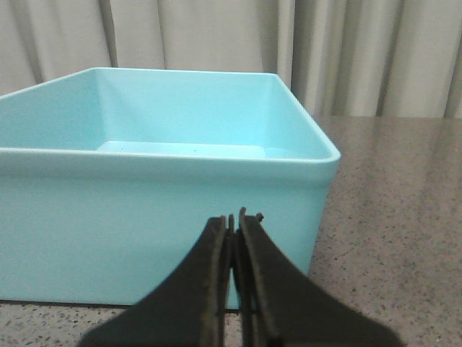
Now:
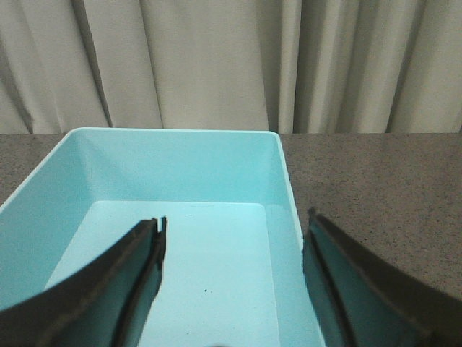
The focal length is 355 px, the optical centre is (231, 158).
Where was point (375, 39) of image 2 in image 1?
[362, 29]
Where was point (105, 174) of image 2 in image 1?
[119, 114]
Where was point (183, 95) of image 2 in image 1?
hidden
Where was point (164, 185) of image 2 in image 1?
[172, 127]
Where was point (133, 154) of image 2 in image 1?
[145, 93]
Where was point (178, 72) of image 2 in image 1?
[187, 54]
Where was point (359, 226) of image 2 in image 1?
[352, 163]
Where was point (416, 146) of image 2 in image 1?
[404, 124]
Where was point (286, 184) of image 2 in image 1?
[285, 88]
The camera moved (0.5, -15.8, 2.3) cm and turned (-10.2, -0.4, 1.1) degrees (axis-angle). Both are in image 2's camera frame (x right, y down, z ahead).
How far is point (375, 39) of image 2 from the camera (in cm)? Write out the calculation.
Same point in image 1: (362, 29)
Lens distortion: small
With the camera's turn undone = (362, 29) rotated by (10.2, 0.4, -1.1) degrees = (373, -52)
Disparity in y = -52 - 39 = -91 px
Pixels from centre = -52 - 158 = -210 px
Depth = (focal length * move down - pixels from centre * move ahead) / disparity = (355 * (-15.8) - (-210) * 2.3) / (-91) = (-5609 - (-483)) / (-91) = -5126 / (-91) = 56.3 cm
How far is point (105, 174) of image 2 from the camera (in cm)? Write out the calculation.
Same point in image 1: (119, 114)
Lens distortion: small
With the camera's turn undone = (119, 114) rotated by (10.2, 0.4, -1.1) degrees = (116, 50)
Disparity in y = 50 - 174 = -124 px
Pixels from centre = 50 - 158 = -108 px
Depth = (focal length * move down - pixels from centre * move ahead) / disparity = (355 * (-15.8) - (-108) * 2.3) / (-124) = (-5609 - (-248.4)) / (-124) = -5360.6 / (-124) = 43.2 cm
